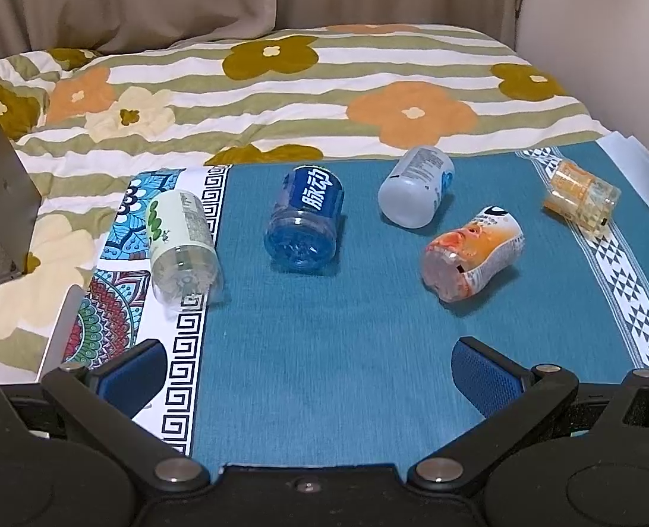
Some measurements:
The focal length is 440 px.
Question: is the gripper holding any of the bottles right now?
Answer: no, all the bottles are lying on the cloth away from the gripper.

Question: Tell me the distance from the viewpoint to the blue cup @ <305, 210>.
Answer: The depth is 38.7 centimetres.

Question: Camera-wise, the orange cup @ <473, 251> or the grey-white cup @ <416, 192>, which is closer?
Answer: The orange cup is nearer.

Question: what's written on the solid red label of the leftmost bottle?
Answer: its label is pale with green on it, not red

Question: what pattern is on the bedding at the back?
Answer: it has green and white stripes with big orange, cream and mustard flowers.

